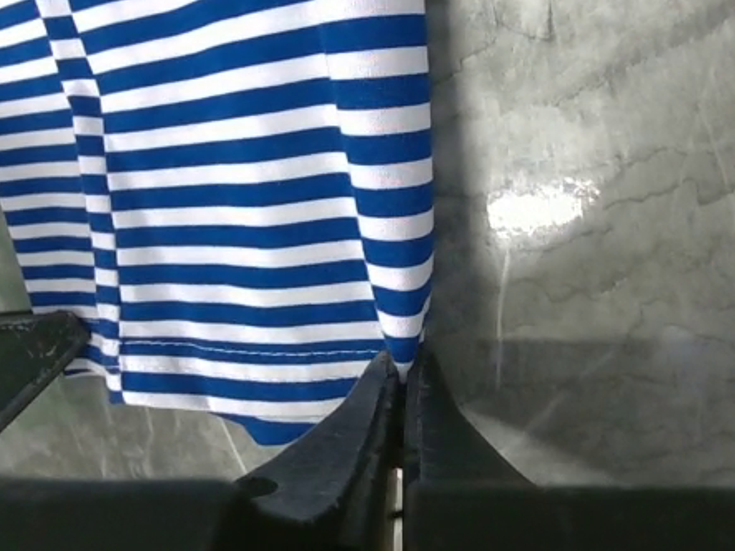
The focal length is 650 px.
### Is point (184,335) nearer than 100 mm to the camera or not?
nope

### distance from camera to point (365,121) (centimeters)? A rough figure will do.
12 cm

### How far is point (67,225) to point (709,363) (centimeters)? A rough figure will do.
19 cm

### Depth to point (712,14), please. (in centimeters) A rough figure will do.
9 cm

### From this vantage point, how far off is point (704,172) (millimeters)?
97 mm

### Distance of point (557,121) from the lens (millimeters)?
109 mm

